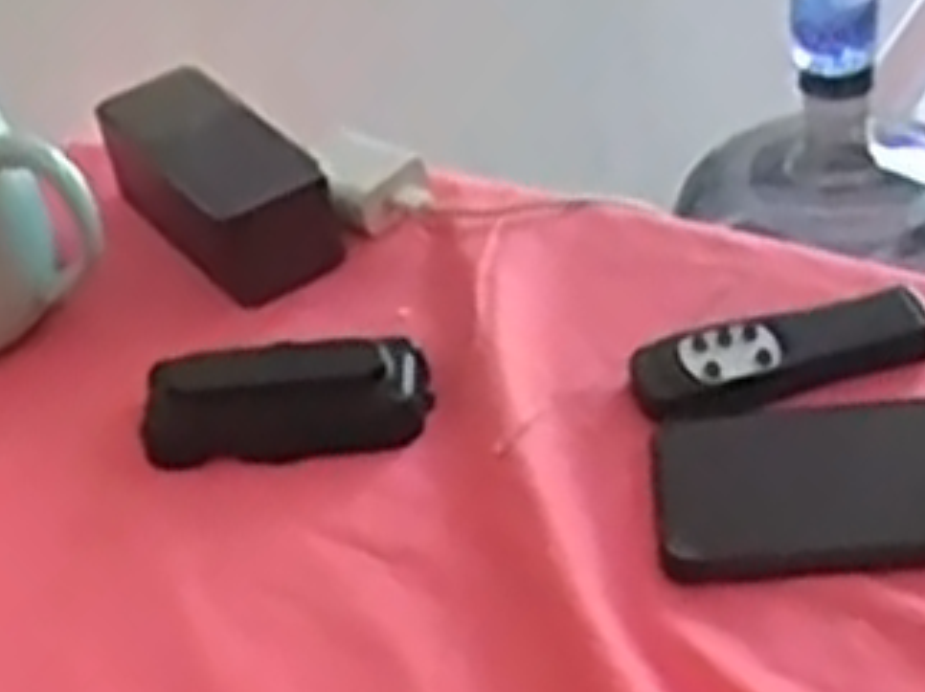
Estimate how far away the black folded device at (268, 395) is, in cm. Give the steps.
Endpoints: (141, 413), (432, 392)
True span ≈ 11.2 cm
Span in the image = √((432 - 141)² + (413 - 392)²) = 292 px
Focal length ≈ 1840 px
Depth = focal length × true span / span in the image = 1840 × 11.2 / 292 = 70.6 cm
